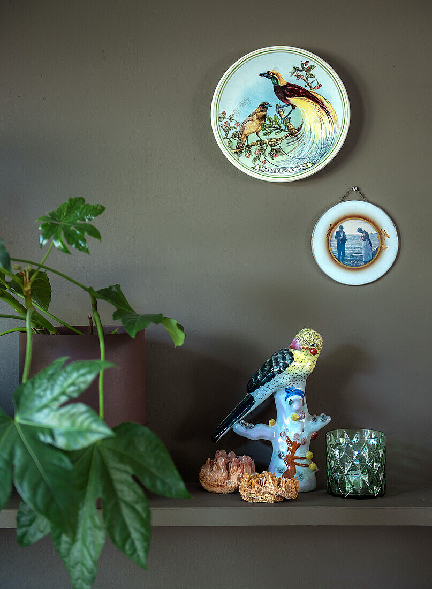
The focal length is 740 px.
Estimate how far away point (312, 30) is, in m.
1.215
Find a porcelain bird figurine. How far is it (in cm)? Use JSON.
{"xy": [287, 408], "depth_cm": 110.6}
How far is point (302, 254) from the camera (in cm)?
120.9
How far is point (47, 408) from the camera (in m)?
0.828
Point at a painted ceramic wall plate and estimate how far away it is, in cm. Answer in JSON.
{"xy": [279, 113], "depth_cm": 119.4}
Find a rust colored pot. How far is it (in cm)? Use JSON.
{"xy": [113, 379], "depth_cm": 101.3}
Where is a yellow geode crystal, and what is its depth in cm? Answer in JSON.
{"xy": [267, 488], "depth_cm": 105.4}
